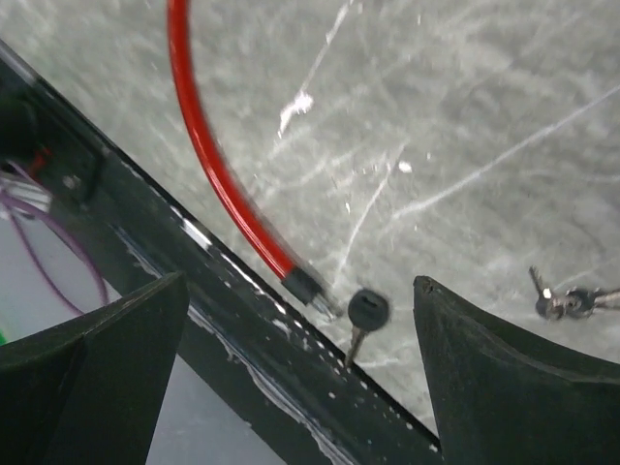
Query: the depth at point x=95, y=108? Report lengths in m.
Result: 0.371 m.
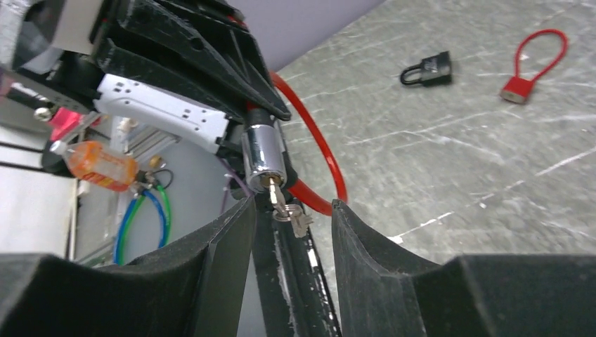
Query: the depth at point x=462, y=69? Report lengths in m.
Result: 0.527 m.
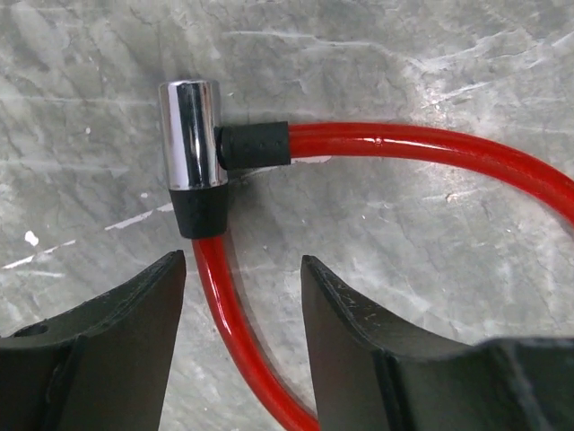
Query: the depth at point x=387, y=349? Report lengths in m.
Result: 0.065 m.
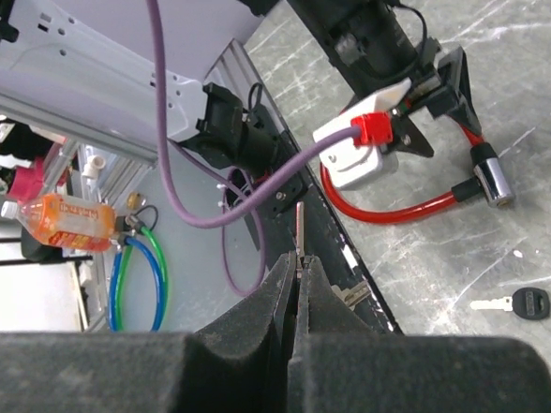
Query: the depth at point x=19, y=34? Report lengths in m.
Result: 0.358 m.
